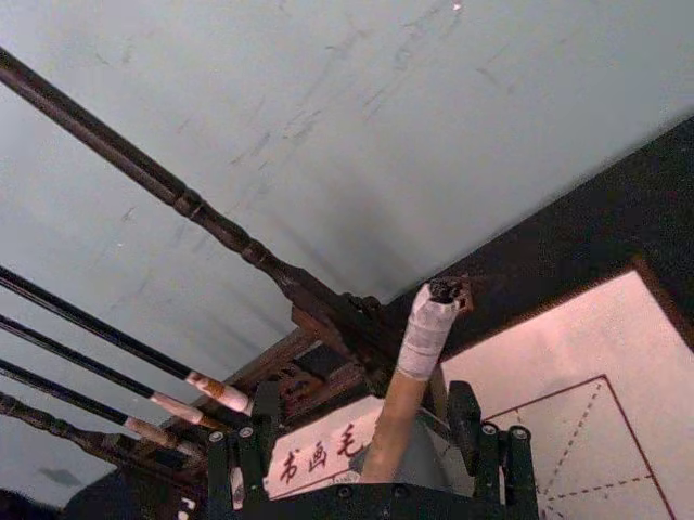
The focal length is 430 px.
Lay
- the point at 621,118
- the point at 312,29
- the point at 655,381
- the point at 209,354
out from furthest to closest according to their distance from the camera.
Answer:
the point at 209,354 → the point at 621,118 → the point at 312,29 → the point at 655,381

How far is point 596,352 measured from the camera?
0.227 meters

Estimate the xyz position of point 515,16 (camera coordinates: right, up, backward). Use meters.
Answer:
(0.099, 0.142, -0.246)

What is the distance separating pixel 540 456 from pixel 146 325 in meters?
0.387

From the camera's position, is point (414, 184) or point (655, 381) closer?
point (655, 381)

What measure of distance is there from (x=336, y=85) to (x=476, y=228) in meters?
0.158

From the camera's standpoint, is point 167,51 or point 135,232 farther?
point 135,232

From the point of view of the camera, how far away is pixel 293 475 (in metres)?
0.354

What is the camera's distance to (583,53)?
257mm

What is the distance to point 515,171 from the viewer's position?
0.311 meters

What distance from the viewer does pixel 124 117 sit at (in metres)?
0.295

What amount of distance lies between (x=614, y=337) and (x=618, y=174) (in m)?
0.125

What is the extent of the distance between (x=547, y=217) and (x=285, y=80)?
20.9 cm

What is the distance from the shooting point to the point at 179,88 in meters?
0.280

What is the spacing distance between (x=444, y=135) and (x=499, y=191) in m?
0.064

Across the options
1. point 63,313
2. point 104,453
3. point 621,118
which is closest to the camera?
point 63,313

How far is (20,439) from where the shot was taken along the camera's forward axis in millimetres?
639

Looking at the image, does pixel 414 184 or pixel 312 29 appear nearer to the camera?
pixel 312 29

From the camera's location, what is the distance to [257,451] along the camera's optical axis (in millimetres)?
136

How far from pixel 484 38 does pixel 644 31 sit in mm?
92

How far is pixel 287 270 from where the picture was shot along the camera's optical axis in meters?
0.230

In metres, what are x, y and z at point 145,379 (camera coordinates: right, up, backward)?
(-0.240, -0.144, -0.513)

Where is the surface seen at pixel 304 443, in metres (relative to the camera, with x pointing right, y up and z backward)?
(-0.035, -0.157, -0.365)
